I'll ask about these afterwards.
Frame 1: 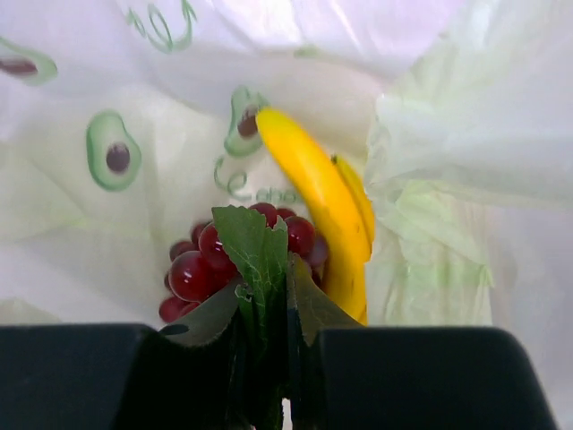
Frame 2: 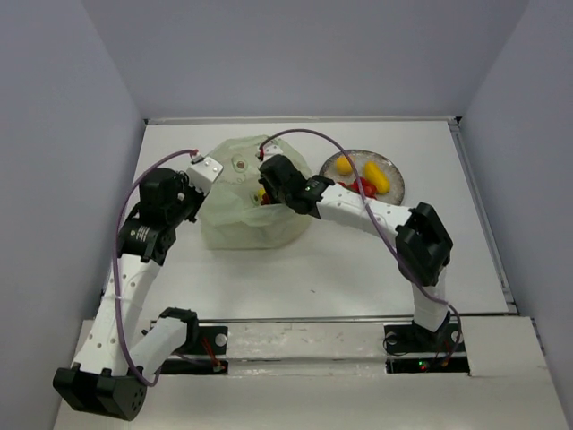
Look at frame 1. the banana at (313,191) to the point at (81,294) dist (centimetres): 19
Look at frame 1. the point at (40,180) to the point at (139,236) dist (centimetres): 8
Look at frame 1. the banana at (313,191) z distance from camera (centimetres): 22
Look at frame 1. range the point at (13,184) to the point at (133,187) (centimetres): 8
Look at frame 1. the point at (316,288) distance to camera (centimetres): 11
